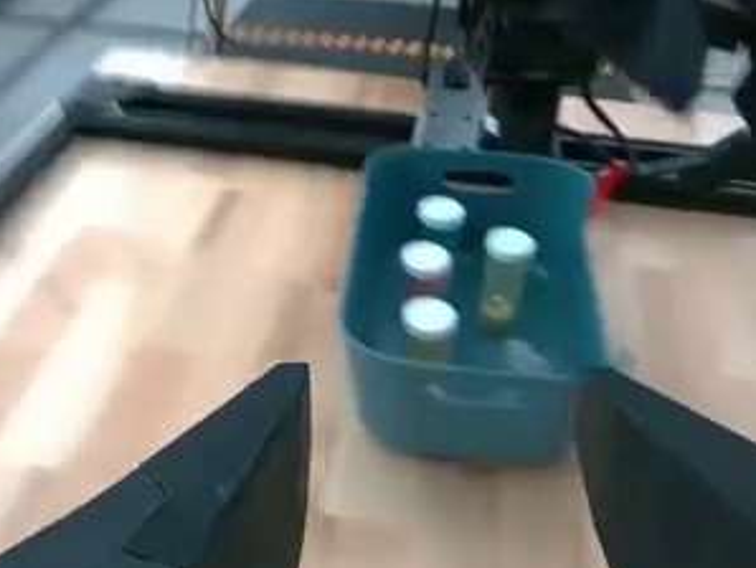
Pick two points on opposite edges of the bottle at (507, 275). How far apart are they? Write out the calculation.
Physical size: about 6.6 cm
Opposite edges: (503, 329), (512, 228)
Size in the image = sqrt((512 - 503)^2 + (329 - 228)^2) = 101 px
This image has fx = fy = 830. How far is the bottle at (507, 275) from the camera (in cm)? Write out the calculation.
Depth = focal length * physical size / size in the image = 830 * 6.6 / 101 = 54.2 cm
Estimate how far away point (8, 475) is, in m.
0.417
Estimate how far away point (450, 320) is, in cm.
43.3
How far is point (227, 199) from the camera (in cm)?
63.3
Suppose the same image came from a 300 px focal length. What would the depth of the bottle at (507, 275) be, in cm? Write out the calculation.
Depth = focal length * physical size / size in the image = 300 * 6.6 / 101 = 19.6 cm
